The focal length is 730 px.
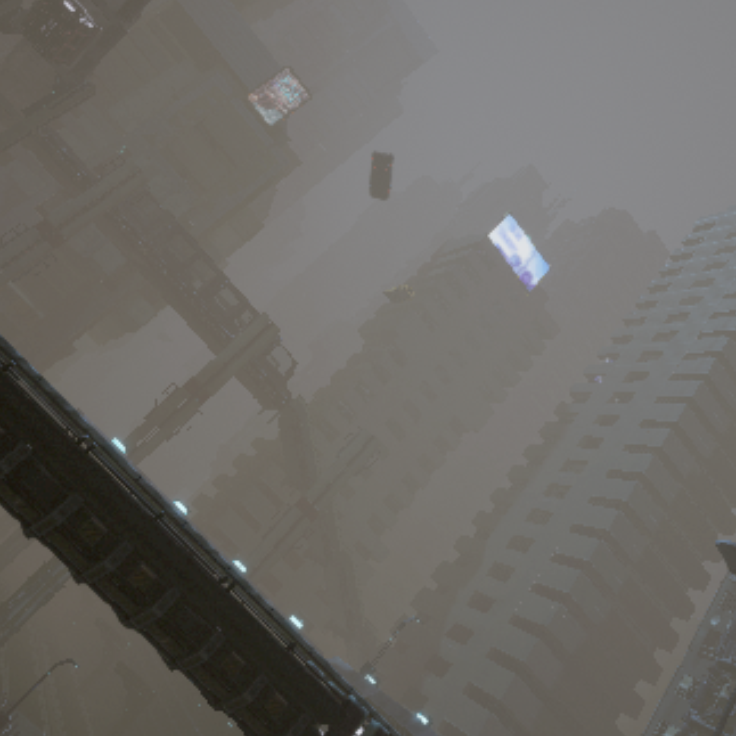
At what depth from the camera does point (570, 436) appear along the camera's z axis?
7238 centimetres

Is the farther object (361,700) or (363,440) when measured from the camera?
(363,440)

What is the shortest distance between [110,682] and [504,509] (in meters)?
36.5

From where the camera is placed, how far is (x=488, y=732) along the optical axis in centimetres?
5341

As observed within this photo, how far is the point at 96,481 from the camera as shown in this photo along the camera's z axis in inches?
578

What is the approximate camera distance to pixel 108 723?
5980 centimetres

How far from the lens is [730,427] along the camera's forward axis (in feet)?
216

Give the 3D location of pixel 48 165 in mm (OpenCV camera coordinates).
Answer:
(-26165, -17193, 61365)

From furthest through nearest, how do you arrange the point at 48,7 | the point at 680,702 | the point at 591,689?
1. the point at 591,689
2. the point at 48,7
3. the point at 680,702

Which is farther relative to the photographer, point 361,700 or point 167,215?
point 167,215

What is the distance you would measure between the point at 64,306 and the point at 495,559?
45506mm

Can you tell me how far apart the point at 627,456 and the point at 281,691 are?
174 feet

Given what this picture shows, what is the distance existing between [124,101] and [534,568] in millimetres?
60886

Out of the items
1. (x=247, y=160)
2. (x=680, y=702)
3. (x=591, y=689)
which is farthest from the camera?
(x=247, y=160)

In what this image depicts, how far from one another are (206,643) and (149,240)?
2014 inches

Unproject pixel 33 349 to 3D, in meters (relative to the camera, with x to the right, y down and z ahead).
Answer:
(-29.98, -2.21, 69.44)

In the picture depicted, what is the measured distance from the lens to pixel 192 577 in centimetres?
1544

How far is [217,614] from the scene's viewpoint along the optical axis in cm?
1582

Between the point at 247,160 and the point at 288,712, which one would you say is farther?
the point at 247,160

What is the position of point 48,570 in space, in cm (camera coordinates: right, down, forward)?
(-1875, 1167, 4741)

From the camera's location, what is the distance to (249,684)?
16102mm

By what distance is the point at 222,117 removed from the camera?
3003 inches

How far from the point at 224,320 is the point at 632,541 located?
127 ft
